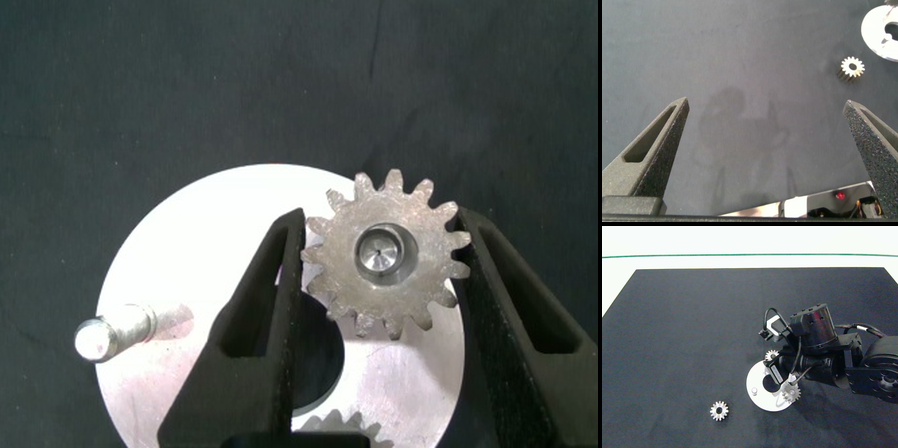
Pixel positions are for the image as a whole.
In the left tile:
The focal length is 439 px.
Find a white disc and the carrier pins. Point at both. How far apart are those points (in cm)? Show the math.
White disc: pixel (144, 390), depth ≈ 16.6 cm
Carrier pins: pixel (131, 327), depth ≈ 14.6 cm
Gap across the image ≈ 2.8 cm
Depth gap = 16.6 − 14.6 = 2.0 cm
Straight-line distance = √(gap across the image² + depth gap²) = √(2.8² + 2.0²) = 3.4 cm
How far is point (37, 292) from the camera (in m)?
0.171
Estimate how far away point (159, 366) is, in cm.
16.5
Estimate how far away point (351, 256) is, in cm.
10.4
